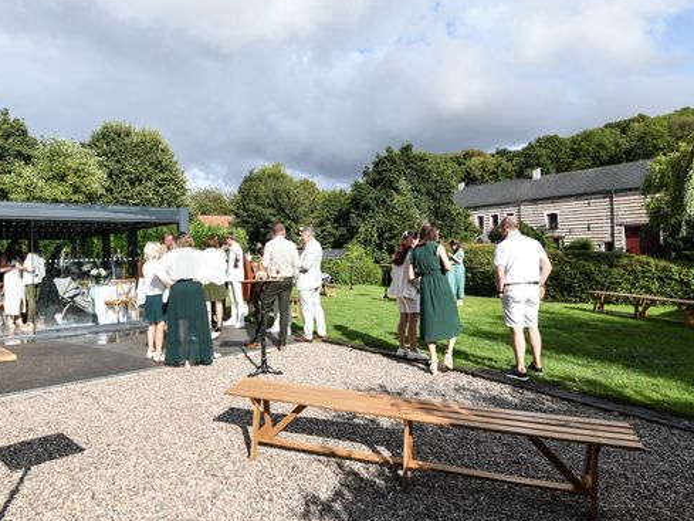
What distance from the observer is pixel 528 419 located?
12.0 feet

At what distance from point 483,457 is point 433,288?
2.65m

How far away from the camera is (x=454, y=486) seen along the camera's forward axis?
383cm

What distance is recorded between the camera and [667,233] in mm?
18195

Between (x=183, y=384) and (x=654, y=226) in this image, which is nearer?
(x=183, y=384)

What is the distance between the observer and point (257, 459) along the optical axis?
4.17 metres

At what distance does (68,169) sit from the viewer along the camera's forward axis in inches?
1389

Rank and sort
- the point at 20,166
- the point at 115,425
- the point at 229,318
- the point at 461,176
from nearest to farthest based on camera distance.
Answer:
the point at 115,425 → the point at 229,318 → the point at 20,166 → the point at 461,176

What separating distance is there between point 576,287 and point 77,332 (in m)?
14.6

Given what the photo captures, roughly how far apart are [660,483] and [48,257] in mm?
11866

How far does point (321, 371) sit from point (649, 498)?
4.19 metres

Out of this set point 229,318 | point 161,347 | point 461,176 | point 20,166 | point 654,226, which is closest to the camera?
point 161,347

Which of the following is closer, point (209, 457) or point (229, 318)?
point (209, 457)

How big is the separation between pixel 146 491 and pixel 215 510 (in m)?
0.58

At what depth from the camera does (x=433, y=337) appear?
263 inches

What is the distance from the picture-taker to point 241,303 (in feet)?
36.4

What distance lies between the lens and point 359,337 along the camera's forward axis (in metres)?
10.1

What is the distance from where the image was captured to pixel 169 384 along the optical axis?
6.42 meters

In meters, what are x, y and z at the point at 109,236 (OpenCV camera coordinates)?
(-7.42, -0.75, 15.80)

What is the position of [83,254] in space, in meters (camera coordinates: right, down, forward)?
(-6.41, -0.14, 12.22)

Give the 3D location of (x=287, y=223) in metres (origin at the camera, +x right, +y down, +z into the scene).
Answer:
(-5.58, -3.41, 47.89)

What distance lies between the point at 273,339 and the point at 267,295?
1.74 m

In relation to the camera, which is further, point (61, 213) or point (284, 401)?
point (61, 213)
